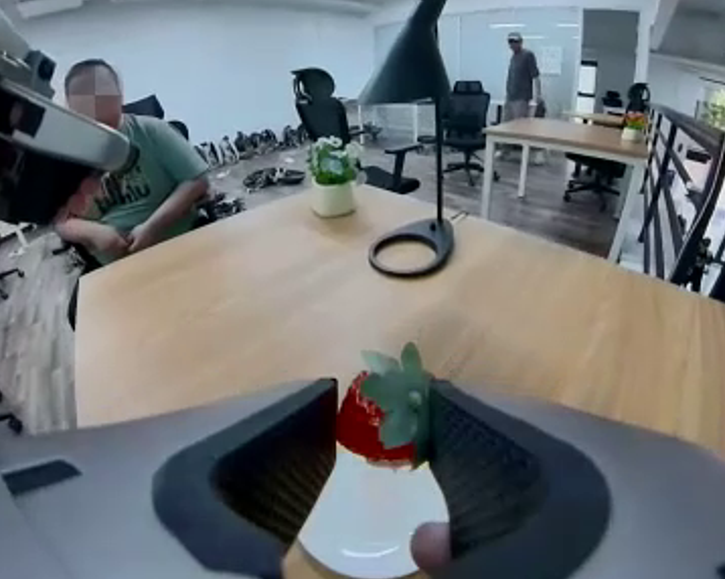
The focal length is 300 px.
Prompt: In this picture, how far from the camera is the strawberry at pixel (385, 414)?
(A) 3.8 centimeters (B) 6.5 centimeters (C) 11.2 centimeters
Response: C

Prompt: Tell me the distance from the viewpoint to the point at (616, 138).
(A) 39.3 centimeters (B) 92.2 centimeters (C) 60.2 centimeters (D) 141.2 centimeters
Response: D

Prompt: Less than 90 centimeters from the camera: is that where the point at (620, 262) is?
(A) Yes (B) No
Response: B

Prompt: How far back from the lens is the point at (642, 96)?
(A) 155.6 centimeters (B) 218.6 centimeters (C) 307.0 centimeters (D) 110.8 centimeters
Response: A

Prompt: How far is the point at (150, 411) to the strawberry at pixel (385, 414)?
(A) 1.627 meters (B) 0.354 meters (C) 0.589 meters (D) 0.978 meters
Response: B

